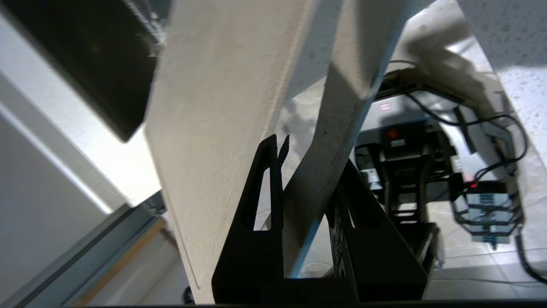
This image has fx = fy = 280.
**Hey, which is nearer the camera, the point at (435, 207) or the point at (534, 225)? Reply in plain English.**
Measured from the camera, the closer of the point at (435, 207) and the point at (534, 225) is the point at (534, 225).

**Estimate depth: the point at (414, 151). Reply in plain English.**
The camera sees the point at (414, 151) at a depth of 91.9 centimeters.

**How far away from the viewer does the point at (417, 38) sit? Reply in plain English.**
The depth of the point at (417, 38) is 90.9 centimeters.

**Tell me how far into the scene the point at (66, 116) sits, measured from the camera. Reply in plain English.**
Seen from the camera, the point at (66, 116) lies at a depth of 52.3 centimeters.

